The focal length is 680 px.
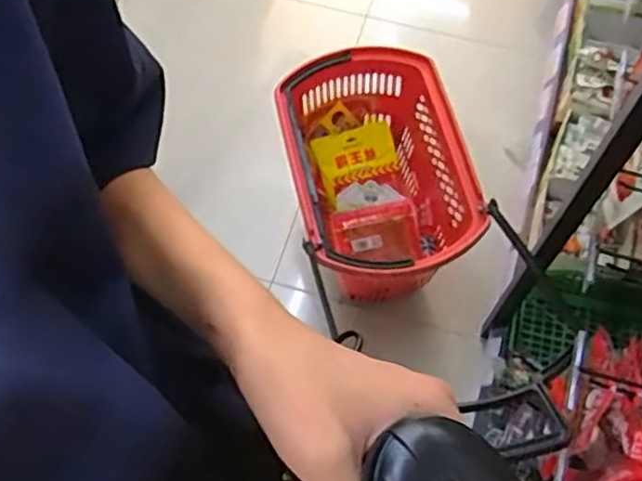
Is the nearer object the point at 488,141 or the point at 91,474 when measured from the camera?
the point at 91,474

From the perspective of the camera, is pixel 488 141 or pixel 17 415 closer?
pixel 17 415

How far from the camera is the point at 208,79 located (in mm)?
2003

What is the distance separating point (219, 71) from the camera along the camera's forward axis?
6.538 ft

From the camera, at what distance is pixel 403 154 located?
1.492 meters

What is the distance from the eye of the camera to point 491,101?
1766 millimetres

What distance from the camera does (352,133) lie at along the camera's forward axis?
58.35 inches

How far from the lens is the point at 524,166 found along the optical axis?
62.95 inches

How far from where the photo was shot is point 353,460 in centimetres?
26.9

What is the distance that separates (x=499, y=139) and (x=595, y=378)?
95.9 cm

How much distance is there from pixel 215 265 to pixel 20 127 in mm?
110

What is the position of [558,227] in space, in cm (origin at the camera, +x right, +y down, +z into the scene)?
(35.6, -2.0, 100.8)

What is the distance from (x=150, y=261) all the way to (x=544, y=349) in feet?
3.660

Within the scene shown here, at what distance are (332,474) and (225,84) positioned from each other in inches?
72.28

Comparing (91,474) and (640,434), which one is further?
(640,434)

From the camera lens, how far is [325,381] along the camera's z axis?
0.283 meters

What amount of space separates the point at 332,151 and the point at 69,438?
1265 mm

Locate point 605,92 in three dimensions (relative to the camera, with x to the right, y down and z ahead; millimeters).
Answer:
(581, -303, 1375)

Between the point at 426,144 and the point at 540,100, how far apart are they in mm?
421

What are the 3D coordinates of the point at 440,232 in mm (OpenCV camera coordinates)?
(248, -16, 1400)

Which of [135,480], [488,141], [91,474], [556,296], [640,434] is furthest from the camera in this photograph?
[488,141]

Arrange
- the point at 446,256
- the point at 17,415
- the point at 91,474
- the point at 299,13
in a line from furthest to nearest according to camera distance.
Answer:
the point at 299,13, the point at 446,256, the point at 91,474, the point at 17,415

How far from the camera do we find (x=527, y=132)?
161.1 centimetres
